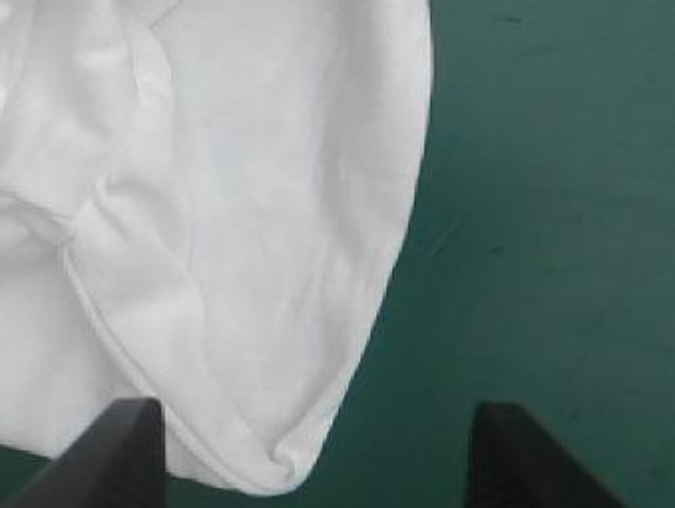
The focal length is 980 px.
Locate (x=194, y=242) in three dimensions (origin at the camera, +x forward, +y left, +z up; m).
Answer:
(0.236, 0.035, 0.003)

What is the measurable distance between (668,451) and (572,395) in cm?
2.7

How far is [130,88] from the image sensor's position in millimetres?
227

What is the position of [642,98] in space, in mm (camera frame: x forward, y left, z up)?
(234, -72, 37)

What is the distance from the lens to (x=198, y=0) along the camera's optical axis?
0.227m

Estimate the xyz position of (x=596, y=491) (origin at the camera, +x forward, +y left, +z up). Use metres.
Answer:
(0.099, -0.025, -0.023)

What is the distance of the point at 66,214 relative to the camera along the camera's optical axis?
0.230 meters

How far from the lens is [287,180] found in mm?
232

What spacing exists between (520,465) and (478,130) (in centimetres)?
14.3

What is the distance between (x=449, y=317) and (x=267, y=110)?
0.068m

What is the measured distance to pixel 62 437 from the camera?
249 mm

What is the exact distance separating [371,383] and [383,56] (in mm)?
81

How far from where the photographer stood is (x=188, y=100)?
0.231 metres

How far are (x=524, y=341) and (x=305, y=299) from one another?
55 mm

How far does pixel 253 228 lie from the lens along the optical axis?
0.772 ft

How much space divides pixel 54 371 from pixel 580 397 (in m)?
0.130

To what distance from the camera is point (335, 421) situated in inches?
9.83

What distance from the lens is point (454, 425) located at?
0.818 ft
